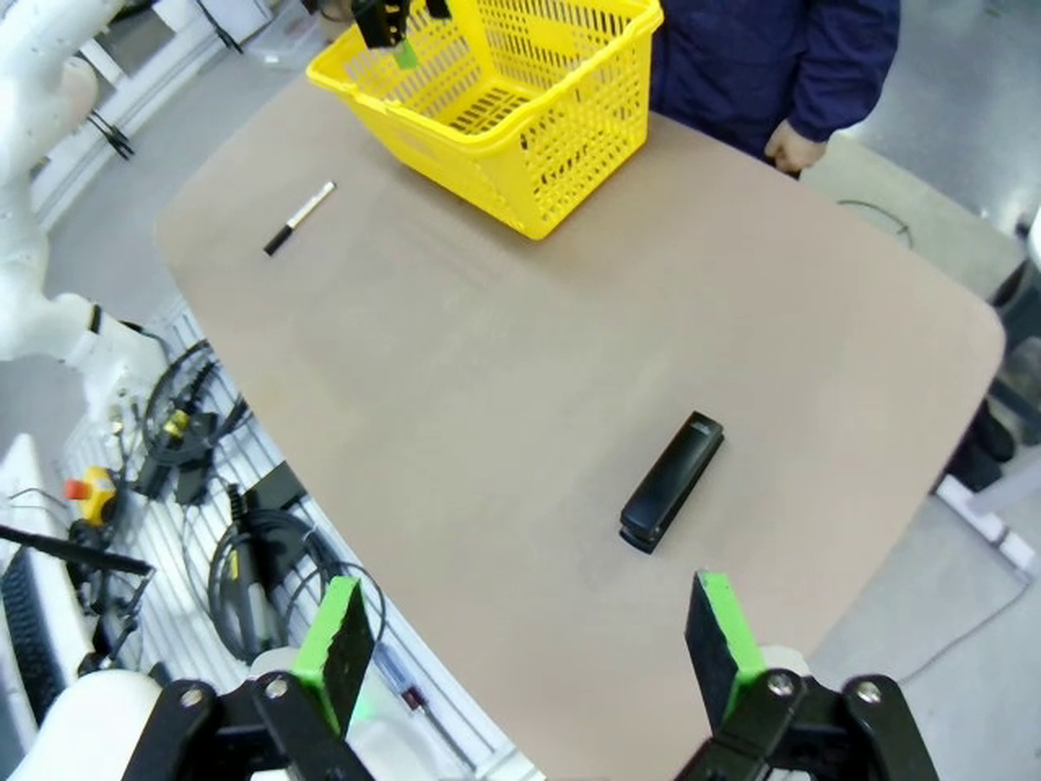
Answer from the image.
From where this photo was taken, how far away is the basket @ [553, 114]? It's about 0.481 meters away.
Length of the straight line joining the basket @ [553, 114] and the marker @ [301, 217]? Roughly 0.500 meters.
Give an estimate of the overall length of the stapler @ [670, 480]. around 0.117 meters
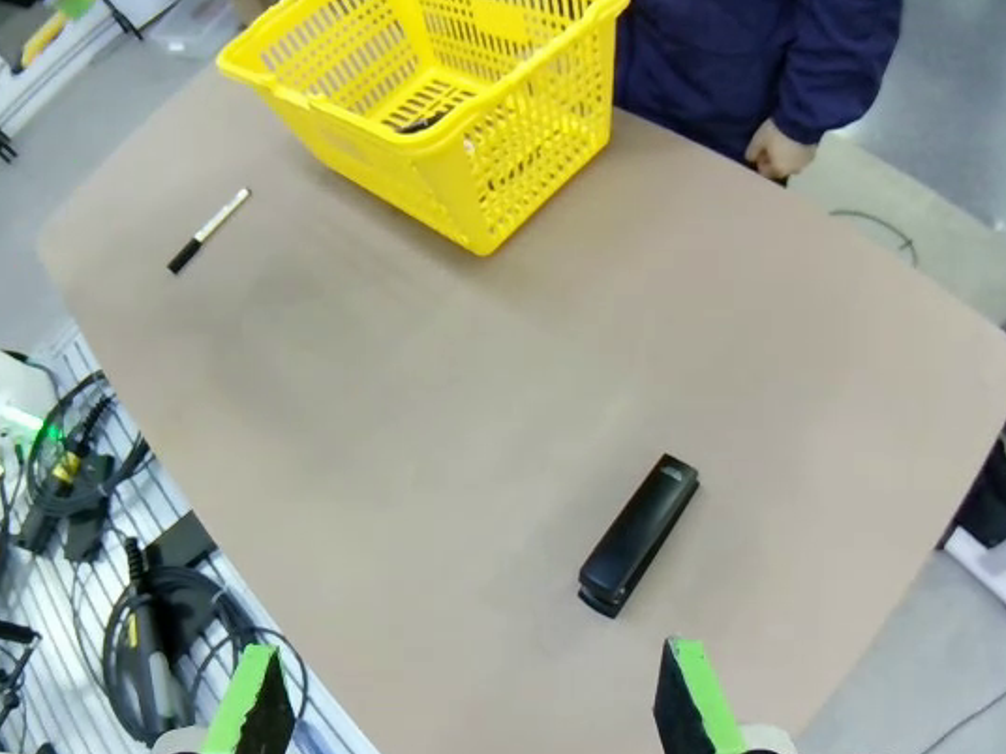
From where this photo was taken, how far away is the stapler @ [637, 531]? It's about 0.439 meters away.
